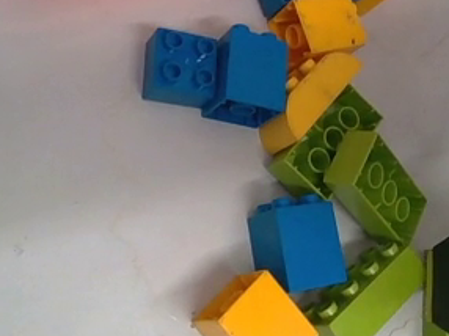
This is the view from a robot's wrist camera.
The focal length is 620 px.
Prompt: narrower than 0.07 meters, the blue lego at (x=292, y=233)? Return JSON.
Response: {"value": true}

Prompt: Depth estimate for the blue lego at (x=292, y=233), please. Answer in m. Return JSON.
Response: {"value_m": 0.283}

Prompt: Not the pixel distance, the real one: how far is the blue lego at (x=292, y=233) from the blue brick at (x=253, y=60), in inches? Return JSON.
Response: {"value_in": 3.3}

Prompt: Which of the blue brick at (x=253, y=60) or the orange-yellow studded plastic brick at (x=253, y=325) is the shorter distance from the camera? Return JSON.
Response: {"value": "orange-yellow studded plastic brick"}

